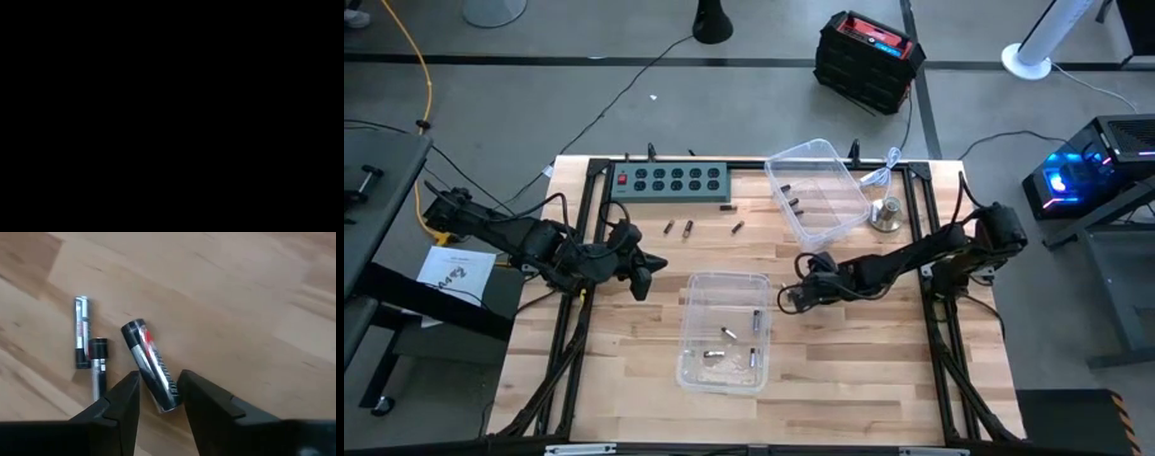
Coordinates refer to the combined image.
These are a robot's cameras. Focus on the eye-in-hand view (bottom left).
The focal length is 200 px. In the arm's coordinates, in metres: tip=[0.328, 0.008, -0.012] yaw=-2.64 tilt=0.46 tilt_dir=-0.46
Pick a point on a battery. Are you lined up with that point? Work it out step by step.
Battery: at (151, 365)
Where the gripper would land: (165, 378)
Offset right in the image ≈ -0.006 m
Offset up in the image ≈ 0.007 m
Image right, in the arm's axes = (cos(yaw), sin(yaw)) = (cos(-2.64), sin(-2.64)) = (-0.877, -0.481)
Image up, in the arm's axes = (-sin(yaw), cos(yaw)) = (0.481, -0.877)
Move = offset right × image right + offset up × image up = -0.006 × (-0.877, -0.481) + 0.007 × (0.481, -0.877) = (0.009, -0.003) m
Target = tip + move = (0.328, 0.008) + (0.009, -0.003) = (0.337, 0.005) m
Length of the move = √(0.009² + (-0.003)²) = 0.009 m
Lined up (within 0.02 m)? 0.009 < 0.02, so yes
